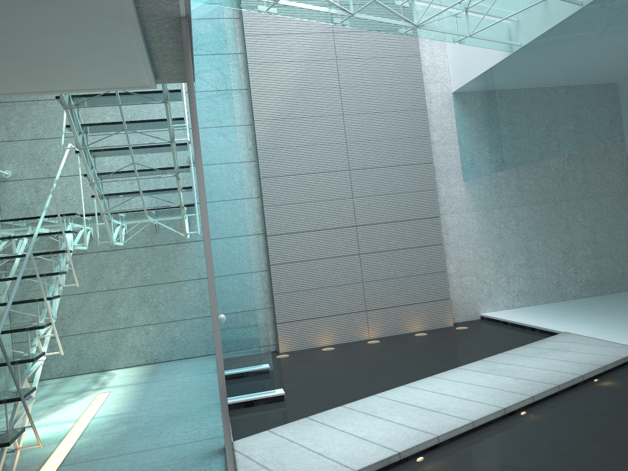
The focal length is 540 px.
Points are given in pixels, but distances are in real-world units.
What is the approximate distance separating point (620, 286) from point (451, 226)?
7.81ft

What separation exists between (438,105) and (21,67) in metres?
4.93

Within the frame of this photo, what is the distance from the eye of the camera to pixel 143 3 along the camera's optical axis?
2090 mm

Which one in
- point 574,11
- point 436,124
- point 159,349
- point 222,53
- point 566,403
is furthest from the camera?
point 436,124

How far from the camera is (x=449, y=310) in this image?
612 cm

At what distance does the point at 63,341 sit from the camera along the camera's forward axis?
547 cm

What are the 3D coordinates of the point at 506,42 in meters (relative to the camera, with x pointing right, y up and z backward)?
(1.75, 1.58, -4.95)

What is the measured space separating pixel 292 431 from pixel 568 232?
496cm

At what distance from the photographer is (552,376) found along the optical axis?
11.8 ft

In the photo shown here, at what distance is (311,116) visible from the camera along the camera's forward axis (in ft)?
19.5

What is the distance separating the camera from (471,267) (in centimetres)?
641

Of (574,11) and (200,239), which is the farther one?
(200,239)

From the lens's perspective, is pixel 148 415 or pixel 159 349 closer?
pixel 148 415

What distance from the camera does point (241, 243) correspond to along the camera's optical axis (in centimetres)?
401

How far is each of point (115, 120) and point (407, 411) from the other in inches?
166

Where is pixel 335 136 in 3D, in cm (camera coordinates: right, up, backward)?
(23, 88, -600)

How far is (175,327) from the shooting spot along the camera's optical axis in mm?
5685

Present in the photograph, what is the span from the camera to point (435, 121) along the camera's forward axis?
21.2ft

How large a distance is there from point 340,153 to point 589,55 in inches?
103

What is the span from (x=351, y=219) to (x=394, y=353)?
1571 mm

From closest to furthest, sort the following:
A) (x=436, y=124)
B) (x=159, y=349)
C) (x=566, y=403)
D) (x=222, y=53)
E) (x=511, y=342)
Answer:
(x=566, y=403) → (x=222, y=53) → (x=511, y=342) → (x=159, y=349) → (x=436, y=124)

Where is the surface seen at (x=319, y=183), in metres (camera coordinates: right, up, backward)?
(0.06, 0.36, -5.93)

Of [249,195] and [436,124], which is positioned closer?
[249,195]
